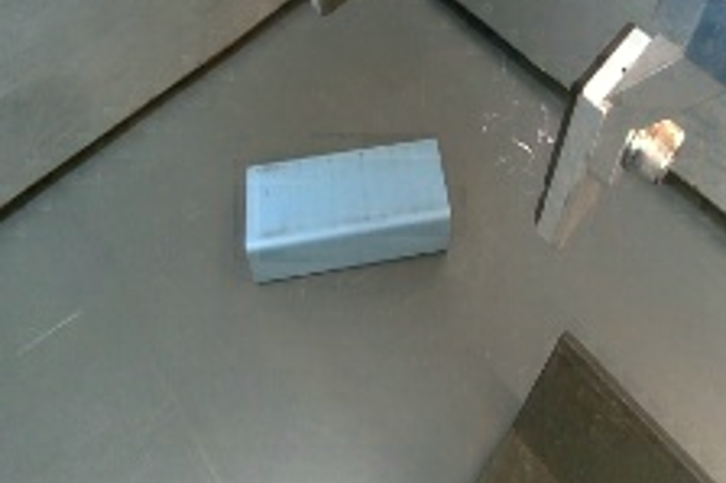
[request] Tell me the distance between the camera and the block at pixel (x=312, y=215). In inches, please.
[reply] 9.8 inches.
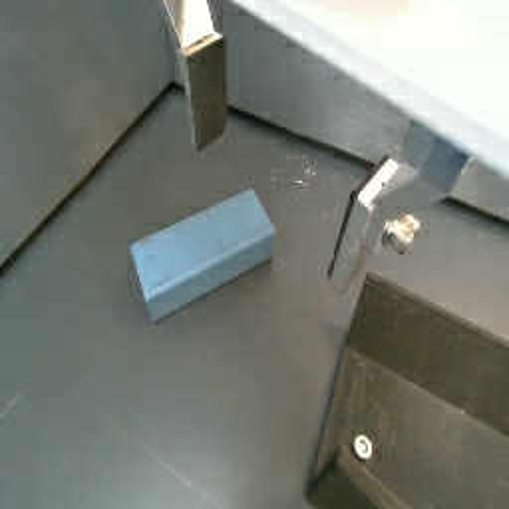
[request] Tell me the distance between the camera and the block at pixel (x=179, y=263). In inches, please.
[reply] 8.6 inches.
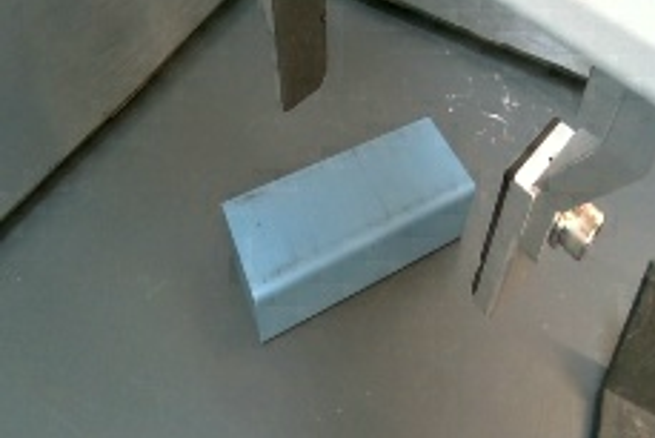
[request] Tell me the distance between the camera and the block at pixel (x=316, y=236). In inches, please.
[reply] 6.9 inches.
